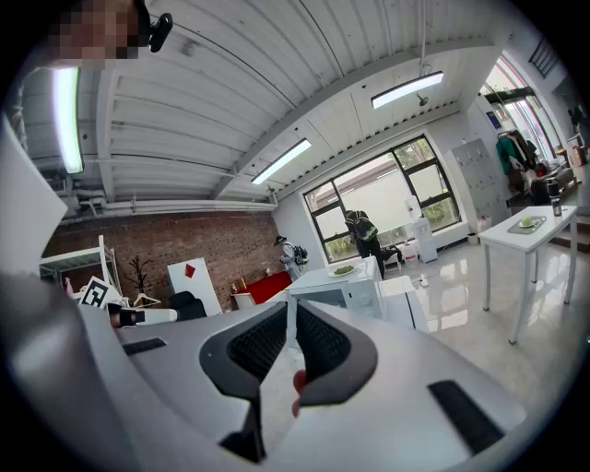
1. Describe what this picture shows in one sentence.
A fisheye view past a gripper's dark jaws shows a bright room with white tables, a brick wall, large windows and a few people in it.
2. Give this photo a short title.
Gripper's view of a bright workspace
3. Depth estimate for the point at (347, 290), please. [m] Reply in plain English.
0.53 metres.
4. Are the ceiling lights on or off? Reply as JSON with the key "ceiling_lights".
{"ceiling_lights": "on"}
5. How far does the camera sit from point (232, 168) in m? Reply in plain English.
Close to 2.24 metres.
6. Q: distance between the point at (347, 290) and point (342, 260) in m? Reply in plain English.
Just about 3.37 metres.
